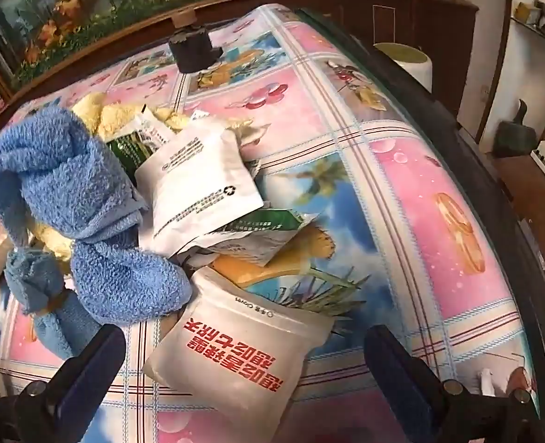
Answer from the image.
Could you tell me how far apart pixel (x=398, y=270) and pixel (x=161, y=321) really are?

0.122 m.

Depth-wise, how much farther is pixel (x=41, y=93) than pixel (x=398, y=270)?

0.855 m.

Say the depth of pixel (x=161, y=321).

0.136 m.

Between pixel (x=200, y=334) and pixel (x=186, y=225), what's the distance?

0.058 m.

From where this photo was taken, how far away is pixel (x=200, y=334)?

0.128 m.

